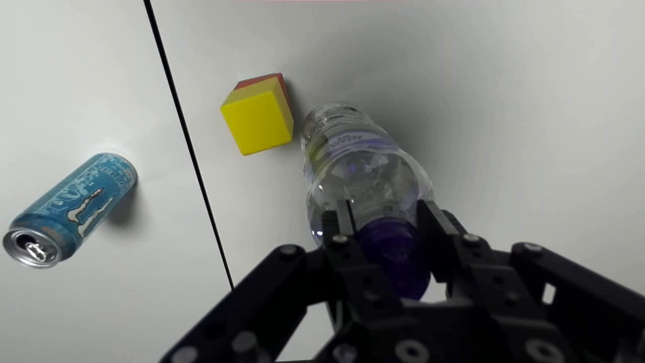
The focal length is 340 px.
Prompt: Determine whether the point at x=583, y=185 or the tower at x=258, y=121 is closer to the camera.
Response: The tower at x=258, y=121 is closer to the camera.

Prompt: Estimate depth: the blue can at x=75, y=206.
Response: That's 38 cm.

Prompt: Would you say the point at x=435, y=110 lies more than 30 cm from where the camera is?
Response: yes

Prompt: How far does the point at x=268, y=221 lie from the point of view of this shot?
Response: Roughly 54 cm from the viewpoint.

